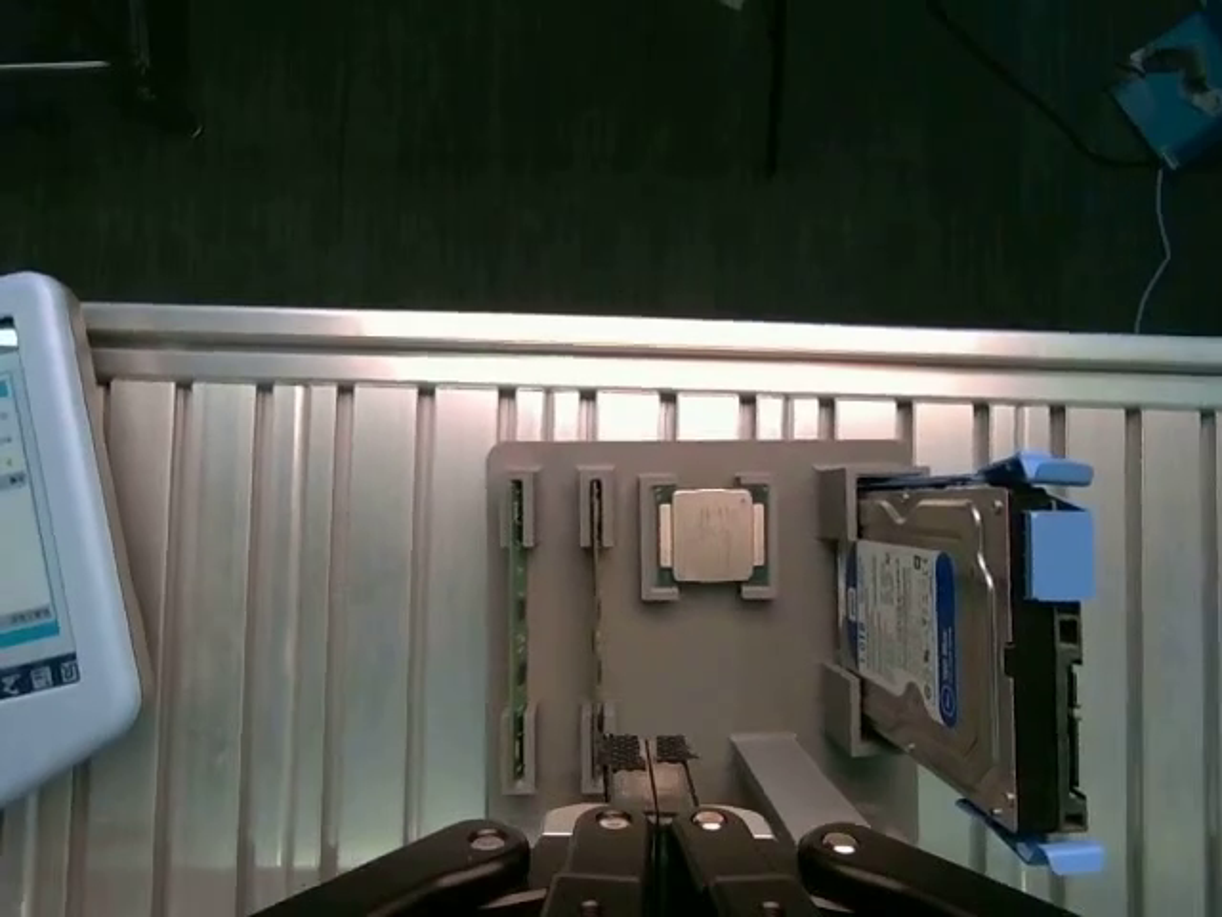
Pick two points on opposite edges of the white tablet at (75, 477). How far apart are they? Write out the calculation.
Actual span ≈ 20.5 cm
Edge pixels: (75, 300), (75, 763)
Apparent span = 763 - 300 = 463 px
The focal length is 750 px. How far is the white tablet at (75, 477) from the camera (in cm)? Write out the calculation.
Depth = focal length * actual span / apparent span = 750 * 20.5 / 463 = 33.2 cm
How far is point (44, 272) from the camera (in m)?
1.17
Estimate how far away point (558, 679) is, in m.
0.36
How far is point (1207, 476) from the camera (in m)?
0.38
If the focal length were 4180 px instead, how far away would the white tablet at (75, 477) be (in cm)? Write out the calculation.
Depth = focal length * actual span / apparent span = 4180 * 20.5 / 463 = 185.1 cm
